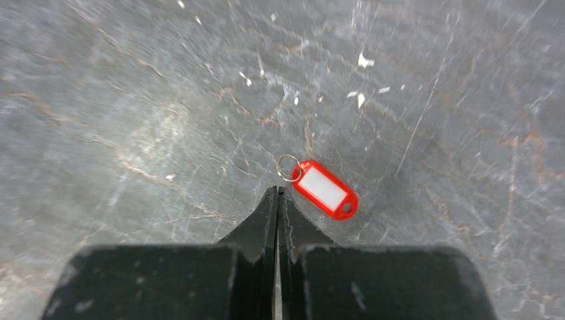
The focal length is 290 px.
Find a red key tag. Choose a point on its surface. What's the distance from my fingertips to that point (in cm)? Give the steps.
Where the fingertips would meet: pixel (278, 193), depth ≈ 15.0 cm
Red key tag: pixel (316, 183), depth ≈ 17.7 cm
Forward = object depth - fingertip depth = 17.7 - 15.0 = 2.7 cm
Right of the fingertips ≈ 2.3 cm
Down from the fingertips ≈ -0.3 cm
Distance = √(forward² + right² + down²) = √(2.7² + 2.3² + (-0.3)²) = 3.6 cm
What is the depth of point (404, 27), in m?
0.187
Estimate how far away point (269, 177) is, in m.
0.179
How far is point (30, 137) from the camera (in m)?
0.162
